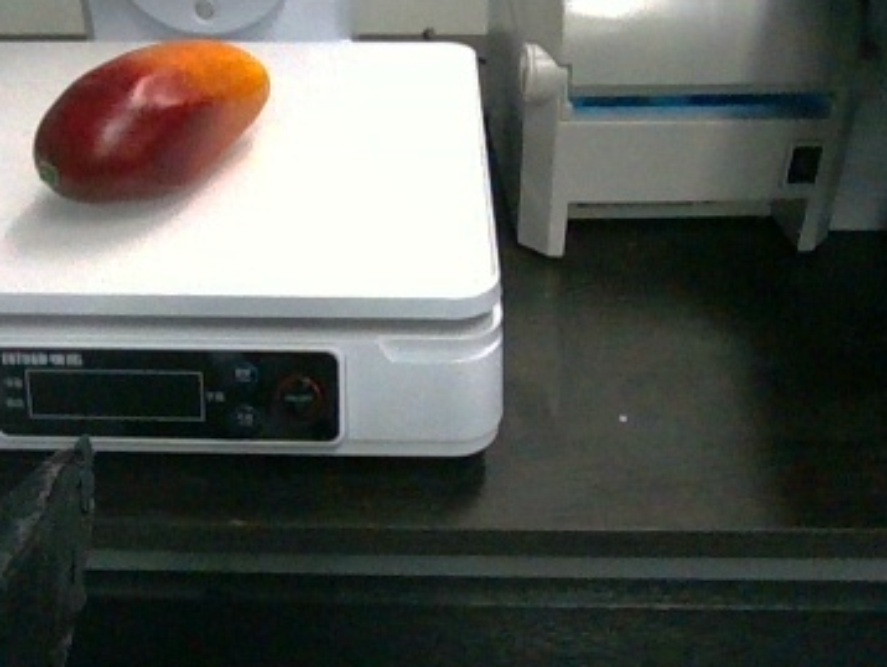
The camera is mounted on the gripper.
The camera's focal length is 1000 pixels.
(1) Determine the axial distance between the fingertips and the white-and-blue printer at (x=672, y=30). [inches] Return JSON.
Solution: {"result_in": 16.1}
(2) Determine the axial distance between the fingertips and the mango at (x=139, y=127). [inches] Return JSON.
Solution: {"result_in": 11.4}
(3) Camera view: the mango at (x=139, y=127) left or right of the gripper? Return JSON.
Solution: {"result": "left"}
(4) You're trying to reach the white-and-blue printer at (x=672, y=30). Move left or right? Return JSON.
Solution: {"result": "right"}
